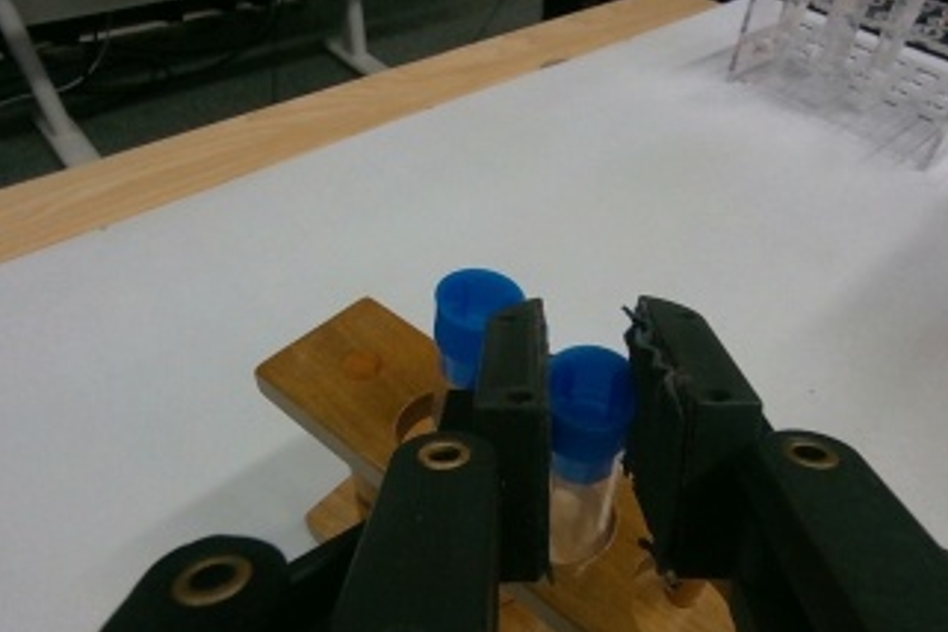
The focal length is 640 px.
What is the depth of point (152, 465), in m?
0.224
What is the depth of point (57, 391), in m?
0.242
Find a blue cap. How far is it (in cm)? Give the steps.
Position in the image: (592, 376)
Opposite edges: (592, 347), (592, 482)
Apparent size = 482 - 347 = 135 px
True size: about 2.0 cm
Depth = focal length * true size / apparent size = 640 * 2.0 / 135 = 9.5 cm
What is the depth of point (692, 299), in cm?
30.5
